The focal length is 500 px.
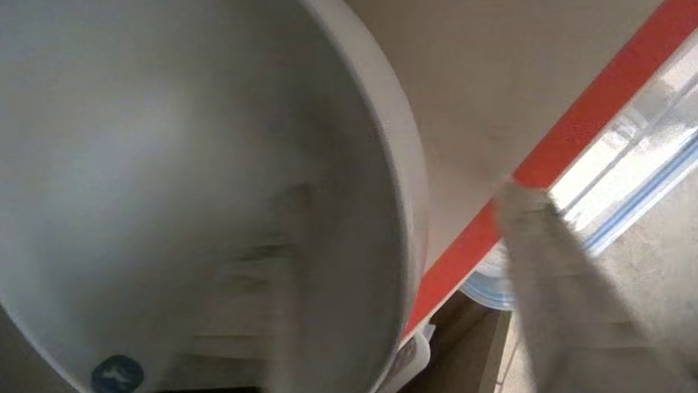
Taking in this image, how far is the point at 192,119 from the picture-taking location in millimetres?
143

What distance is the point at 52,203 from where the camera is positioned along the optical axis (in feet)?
0.453

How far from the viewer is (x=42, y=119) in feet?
0.430

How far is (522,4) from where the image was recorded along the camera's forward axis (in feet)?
0.415

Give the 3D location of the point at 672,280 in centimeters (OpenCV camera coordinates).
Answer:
(39.0, 10.1, 58.3)

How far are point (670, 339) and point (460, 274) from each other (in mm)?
607

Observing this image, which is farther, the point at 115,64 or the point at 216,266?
the point at 216,266

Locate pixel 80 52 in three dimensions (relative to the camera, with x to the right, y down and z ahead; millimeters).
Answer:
(-64, -34, 125)

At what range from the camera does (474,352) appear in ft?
1.650

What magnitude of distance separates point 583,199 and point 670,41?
0.739 feet

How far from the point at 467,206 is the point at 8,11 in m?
0.120

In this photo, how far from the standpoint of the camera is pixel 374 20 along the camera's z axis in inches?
5.65

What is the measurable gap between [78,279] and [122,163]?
0.112 ft

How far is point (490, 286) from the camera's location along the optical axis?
0.358 m

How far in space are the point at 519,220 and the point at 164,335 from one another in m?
0.101

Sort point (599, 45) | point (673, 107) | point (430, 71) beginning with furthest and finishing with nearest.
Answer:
point (673, 107) → point (430, 71) → point (599, 45)

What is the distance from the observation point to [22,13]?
114 millimetres

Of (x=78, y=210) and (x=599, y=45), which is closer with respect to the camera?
(x=599, y=45)

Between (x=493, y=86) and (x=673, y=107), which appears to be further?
(x=673, y=107)

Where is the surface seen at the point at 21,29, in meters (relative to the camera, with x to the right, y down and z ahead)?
(-0.072, -0.037, 0.116)

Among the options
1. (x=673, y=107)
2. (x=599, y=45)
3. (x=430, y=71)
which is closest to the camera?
(x=599, y=45)

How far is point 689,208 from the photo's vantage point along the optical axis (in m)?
0.558
